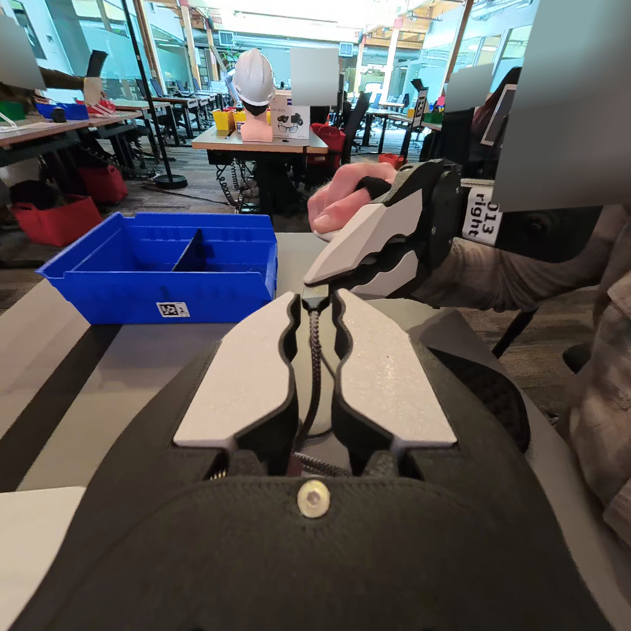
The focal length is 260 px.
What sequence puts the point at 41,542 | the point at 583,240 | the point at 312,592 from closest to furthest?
1. the point at 312,592
2. the point at 583,240
3. the point at 41,542

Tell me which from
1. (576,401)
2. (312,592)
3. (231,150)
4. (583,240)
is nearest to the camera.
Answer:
(312,592)

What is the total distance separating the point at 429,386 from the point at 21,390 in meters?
0.46

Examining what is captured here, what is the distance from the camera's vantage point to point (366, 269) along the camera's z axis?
0.549 ft

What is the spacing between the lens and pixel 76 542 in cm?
4.7

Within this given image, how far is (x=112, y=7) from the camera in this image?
472.0 centimetres

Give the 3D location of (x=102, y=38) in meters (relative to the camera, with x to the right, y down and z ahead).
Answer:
(-3.826, -4.956, 4.745)

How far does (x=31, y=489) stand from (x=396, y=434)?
1.183 ft

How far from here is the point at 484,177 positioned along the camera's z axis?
6.798 feet

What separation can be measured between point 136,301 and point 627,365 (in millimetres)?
567

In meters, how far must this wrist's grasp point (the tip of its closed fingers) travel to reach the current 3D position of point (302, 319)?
0.30

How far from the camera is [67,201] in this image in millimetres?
2075

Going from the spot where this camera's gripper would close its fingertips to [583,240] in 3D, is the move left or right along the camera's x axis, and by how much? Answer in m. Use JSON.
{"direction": "right", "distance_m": 0.159}

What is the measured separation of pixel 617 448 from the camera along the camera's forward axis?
0.24 metres

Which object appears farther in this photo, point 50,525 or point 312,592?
point 50,525

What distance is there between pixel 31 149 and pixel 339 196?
258.7 centimetres

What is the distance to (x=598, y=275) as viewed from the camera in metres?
0.31

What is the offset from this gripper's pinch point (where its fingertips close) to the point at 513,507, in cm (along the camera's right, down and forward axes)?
(3.8, 4.8, -9.1)

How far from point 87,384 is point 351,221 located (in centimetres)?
38.1

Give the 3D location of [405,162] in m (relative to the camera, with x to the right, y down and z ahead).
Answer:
(1.213, -2.065, 3.573)

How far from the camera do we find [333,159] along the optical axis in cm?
215.2

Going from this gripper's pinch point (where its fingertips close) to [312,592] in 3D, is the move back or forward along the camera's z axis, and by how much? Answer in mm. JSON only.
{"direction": "back", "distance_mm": 104}

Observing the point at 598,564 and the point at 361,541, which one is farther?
the point at 598,564

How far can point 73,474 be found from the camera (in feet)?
0.84

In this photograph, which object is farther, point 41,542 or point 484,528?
point 41,542

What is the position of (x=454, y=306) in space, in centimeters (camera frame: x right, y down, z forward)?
(21.1, -1.4, 40.3)

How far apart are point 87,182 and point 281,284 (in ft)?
10.92
